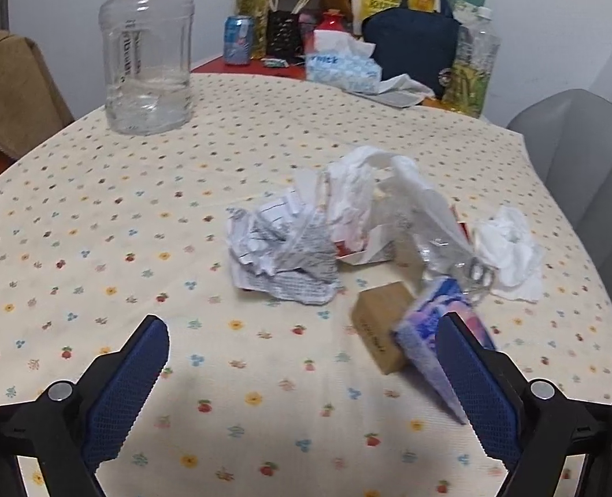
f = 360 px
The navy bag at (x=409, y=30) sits 612 mm from the camera.
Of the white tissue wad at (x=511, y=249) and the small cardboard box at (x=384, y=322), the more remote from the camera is the white tissue wad.
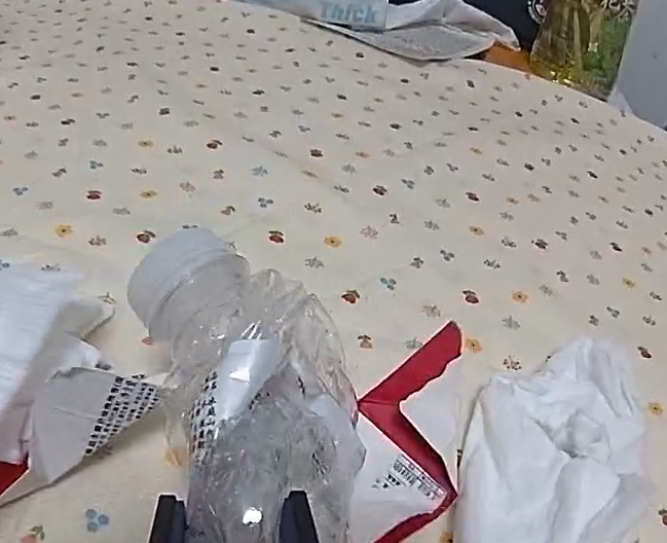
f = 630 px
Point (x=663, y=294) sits 314 mm from the camera.
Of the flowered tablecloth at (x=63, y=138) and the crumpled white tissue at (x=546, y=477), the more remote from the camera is the flowered tablecloth.
